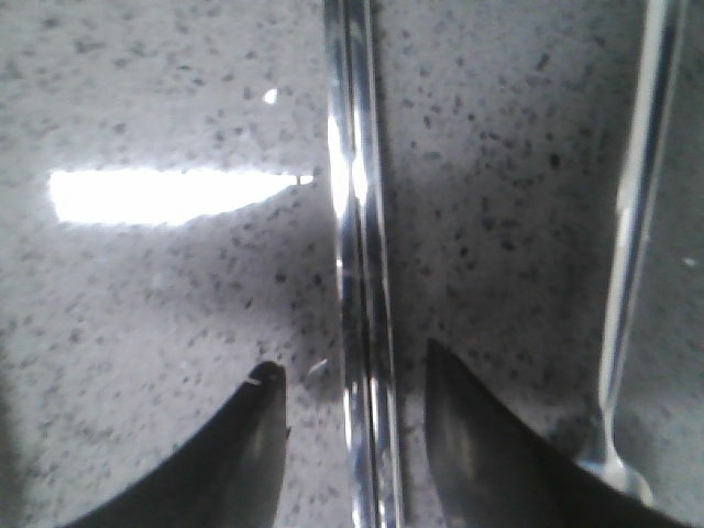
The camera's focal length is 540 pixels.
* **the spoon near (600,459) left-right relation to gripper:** right
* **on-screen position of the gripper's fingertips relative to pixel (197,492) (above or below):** above
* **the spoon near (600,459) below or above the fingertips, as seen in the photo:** below
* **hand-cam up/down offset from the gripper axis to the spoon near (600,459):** down by 3 cm
